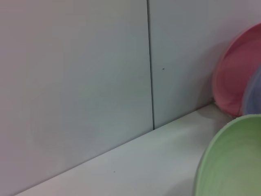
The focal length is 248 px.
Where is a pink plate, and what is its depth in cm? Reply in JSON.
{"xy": [236, 77], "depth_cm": 51.9}
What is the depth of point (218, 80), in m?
0.499
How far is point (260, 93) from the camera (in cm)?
42.2
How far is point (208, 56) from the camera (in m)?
0.515
